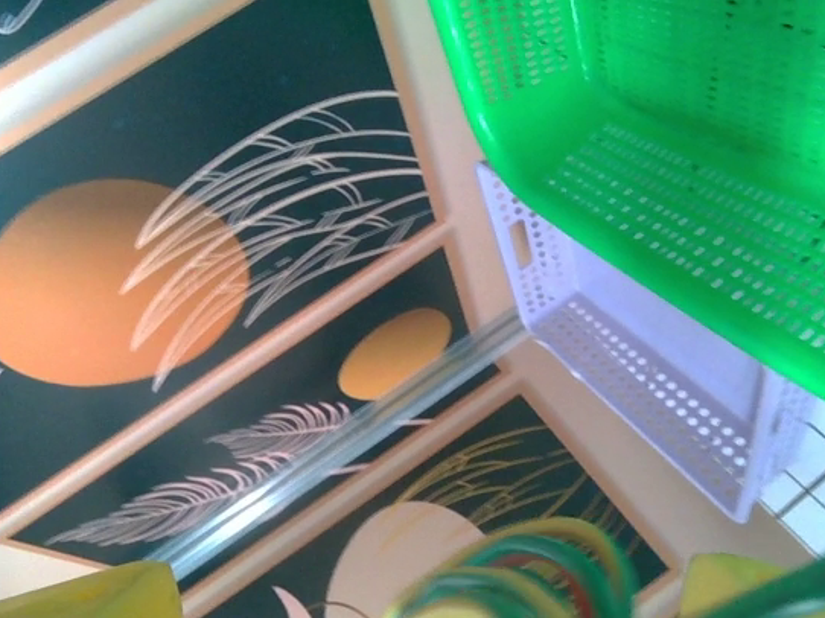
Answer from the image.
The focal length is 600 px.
<question>Check: the green basket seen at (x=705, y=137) lies to the left of the end effector?
[1] Yes [2] No</question>
<answer>[2] No</answer>
<question>Teleop check — nudging the hand 20 cm forward, would it still be short of the green basket?
[1] Yes [2] No</question>
<answer>[1] Yes</answer>
<question>Point the gripper at the green basket: going by the camera picture, up or down?
[1] down [2] up</question>
<answer>[2] up</answer>
